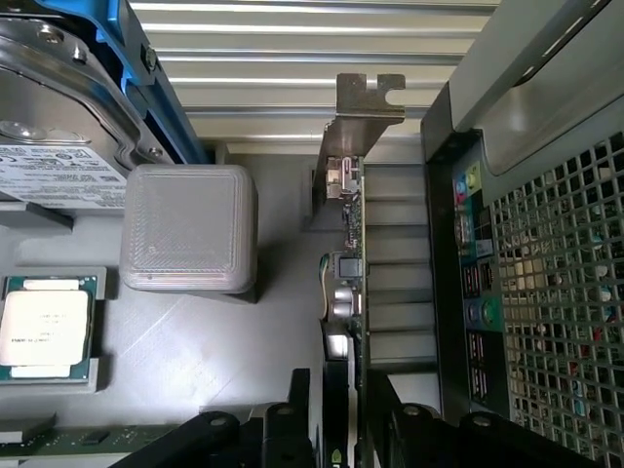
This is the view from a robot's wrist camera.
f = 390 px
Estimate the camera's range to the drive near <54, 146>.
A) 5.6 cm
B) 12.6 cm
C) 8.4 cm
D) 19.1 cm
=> B
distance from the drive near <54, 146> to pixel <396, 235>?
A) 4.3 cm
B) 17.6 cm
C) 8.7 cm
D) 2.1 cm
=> B
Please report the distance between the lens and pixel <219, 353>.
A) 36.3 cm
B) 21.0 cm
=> B
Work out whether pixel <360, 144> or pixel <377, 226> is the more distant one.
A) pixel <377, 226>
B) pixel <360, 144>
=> A
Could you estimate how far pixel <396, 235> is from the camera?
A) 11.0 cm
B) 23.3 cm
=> B
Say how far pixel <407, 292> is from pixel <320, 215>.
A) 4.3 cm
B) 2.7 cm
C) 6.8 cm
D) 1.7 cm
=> C
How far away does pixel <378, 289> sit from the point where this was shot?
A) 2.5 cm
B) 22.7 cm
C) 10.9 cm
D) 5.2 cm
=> B
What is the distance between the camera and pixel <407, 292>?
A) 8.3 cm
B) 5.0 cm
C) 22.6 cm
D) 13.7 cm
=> C
